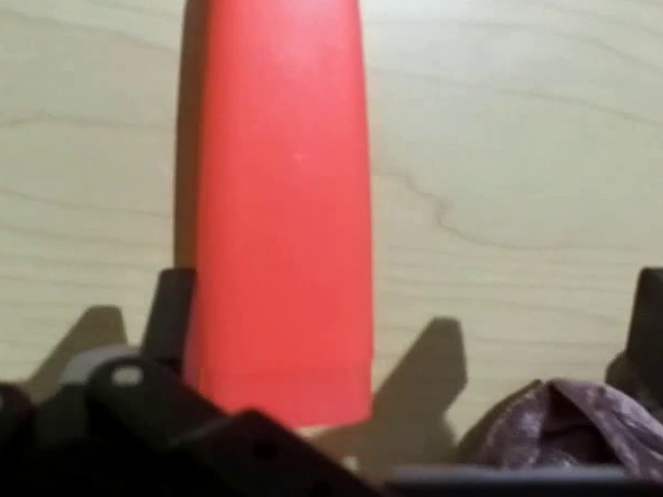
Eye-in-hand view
The scene depth at the pale wooden desk near (36,45) is 7.1 in.
In the comparison between the dark-purple velvety scrunchie near (571,431) and the oblong red-orange plastic case near (284,176), the closer to the camera is the oblong red-orange plastic case.
In this photo, of point (172,11) and point (240,491), the more distant one is point (172,11).
The camera is separated from point (104,215) by 7.5 in.
Seen from the camera, point (83,14) lies at a depth of 7.2 in.
Going straight from point (104,215) to the dark-purple velvety scrunchie near (571,431) covers 5.1 in.
